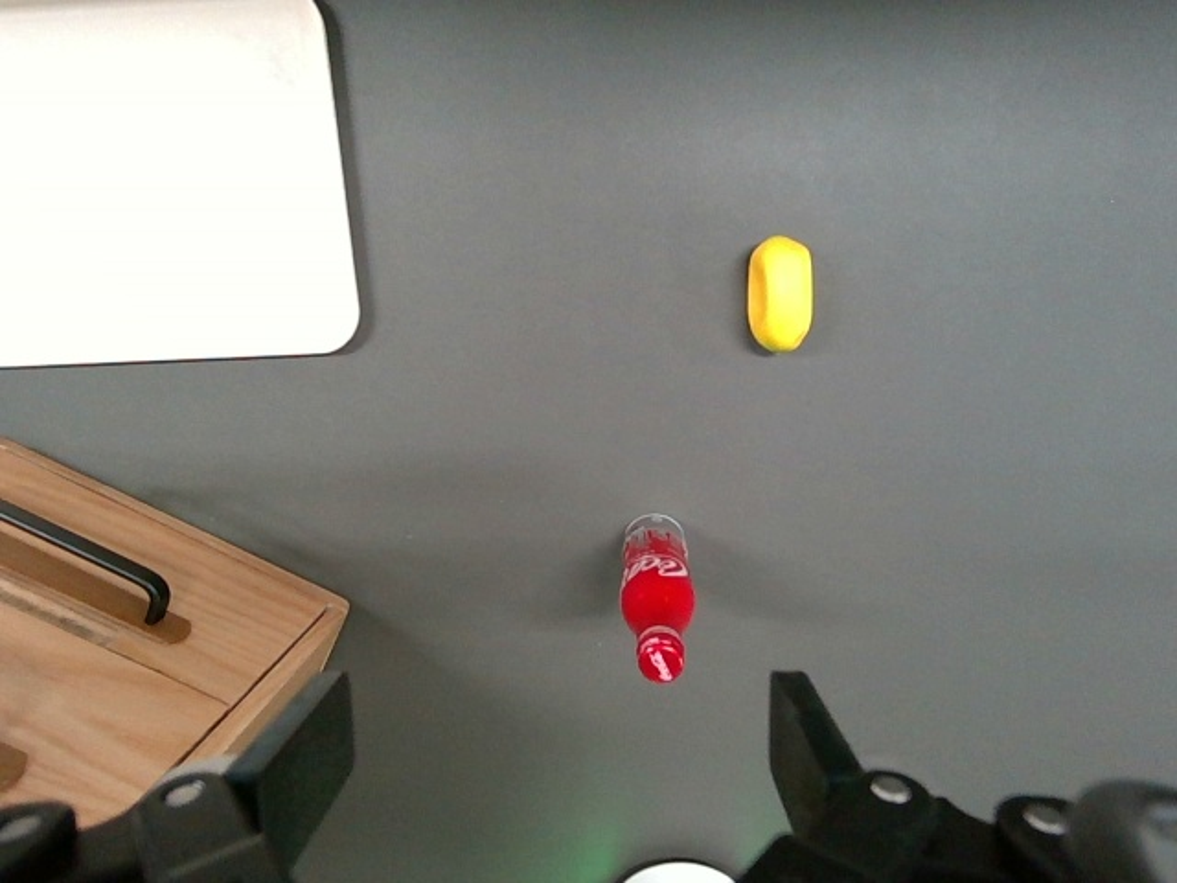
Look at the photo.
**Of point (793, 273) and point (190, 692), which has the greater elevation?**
point (190, 692)

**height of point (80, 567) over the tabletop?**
approx. 12 cm

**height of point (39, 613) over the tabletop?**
approx. 16 cm

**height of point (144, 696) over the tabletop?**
approx. 19 cm

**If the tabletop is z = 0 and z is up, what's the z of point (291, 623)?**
approx. 6 cm

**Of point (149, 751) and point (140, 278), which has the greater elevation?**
point (149, 751)

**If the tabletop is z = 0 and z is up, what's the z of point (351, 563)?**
approx. 0 cm

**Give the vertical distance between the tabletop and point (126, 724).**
approx. 21 cm

